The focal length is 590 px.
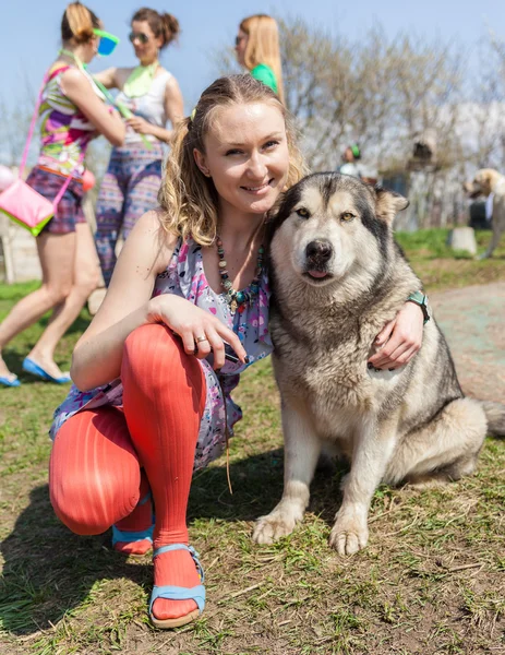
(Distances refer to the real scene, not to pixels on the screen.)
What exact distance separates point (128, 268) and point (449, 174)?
17842mm

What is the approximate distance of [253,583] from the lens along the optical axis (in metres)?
1.95

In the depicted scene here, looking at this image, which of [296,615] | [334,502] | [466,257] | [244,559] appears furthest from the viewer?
[466,257]

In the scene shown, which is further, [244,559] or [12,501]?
[12,501]

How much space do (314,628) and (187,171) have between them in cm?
155

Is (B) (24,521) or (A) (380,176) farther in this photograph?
(A) (380,176)

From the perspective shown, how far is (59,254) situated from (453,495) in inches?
128

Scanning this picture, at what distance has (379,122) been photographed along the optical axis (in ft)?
56.2

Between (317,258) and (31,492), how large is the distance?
6.05 ft

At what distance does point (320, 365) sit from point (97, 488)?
915 mm

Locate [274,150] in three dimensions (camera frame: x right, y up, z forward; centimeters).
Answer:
(8, 62, 209)

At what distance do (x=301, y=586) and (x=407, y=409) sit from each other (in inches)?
33.5

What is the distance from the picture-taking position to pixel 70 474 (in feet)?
5.78

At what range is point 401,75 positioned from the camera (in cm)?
1684

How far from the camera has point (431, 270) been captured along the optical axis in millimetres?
7656

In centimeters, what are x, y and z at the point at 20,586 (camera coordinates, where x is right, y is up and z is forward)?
(-79, -88, 203)

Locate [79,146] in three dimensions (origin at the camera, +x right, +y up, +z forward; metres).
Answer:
(-1.28, 1.33, 4.39)

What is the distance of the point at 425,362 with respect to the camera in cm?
245

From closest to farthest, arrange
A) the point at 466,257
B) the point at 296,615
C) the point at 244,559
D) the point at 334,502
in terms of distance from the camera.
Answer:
the point at 296,615 → the point at 244,559 → the point at 334,502 → the point at 466,257

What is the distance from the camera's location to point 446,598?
1760mm

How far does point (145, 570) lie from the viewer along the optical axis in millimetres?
2078

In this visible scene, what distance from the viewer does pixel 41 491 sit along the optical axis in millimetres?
2863

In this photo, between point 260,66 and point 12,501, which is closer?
point 12,501
